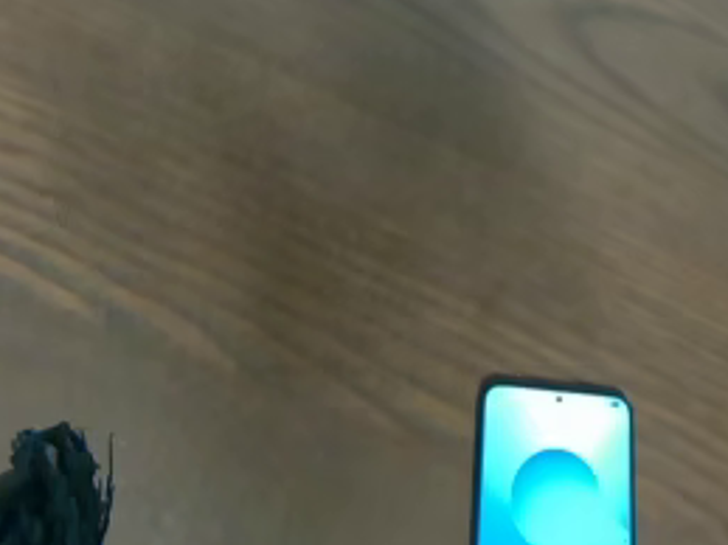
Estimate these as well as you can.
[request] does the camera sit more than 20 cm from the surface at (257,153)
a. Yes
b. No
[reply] a
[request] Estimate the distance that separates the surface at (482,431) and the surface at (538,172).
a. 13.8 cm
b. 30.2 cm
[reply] a
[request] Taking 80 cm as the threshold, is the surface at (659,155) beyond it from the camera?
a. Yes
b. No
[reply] b
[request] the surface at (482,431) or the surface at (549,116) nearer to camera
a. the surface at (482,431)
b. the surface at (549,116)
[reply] a
